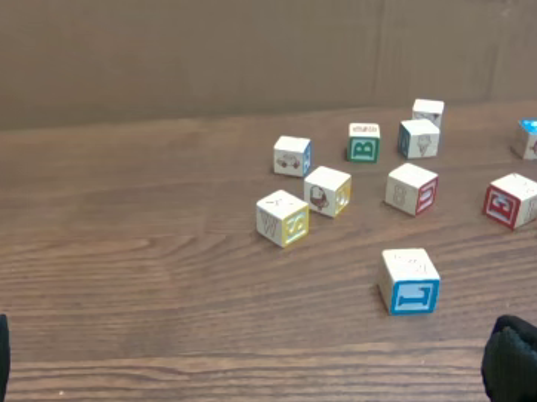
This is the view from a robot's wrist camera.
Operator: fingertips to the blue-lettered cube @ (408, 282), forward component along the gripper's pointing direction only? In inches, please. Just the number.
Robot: 6.8
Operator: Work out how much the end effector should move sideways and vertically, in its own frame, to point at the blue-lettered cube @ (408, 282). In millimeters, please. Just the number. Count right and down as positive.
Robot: 115, 124
